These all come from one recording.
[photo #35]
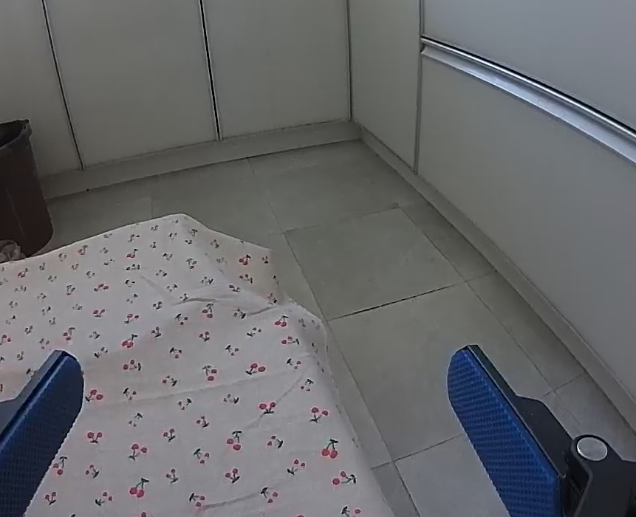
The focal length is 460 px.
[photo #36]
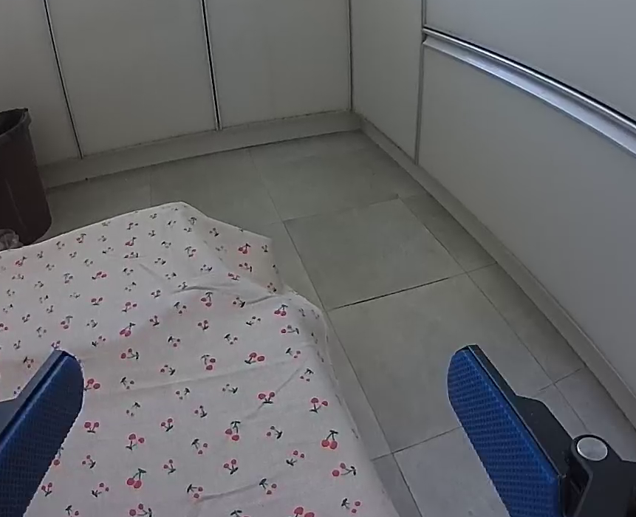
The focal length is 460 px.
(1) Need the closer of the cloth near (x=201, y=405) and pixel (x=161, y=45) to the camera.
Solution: The cloth near (x=201, y=405)
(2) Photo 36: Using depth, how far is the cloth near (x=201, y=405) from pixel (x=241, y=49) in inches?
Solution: Roughly 40.5 in
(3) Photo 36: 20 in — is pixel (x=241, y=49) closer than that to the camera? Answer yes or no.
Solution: No
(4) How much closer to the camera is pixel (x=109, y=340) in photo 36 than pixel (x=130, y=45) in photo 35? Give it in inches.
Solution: 24.0 in
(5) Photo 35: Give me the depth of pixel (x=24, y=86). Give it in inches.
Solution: Roughly 37.6 in
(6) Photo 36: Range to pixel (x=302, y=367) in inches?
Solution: Roughly 15.5 in
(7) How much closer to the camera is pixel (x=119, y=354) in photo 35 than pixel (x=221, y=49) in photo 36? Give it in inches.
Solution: 27.7 in
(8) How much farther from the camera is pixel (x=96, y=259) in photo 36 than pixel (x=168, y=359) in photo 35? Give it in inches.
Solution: 3.7 in
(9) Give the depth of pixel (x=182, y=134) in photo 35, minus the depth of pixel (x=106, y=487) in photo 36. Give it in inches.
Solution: 36.2 in
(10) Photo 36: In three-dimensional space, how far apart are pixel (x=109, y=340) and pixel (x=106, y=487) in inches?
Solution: Roughly 5.9 in
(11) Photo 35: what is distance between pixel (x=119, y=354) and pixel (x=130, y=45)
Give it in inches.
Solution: Roughly 36.6 in
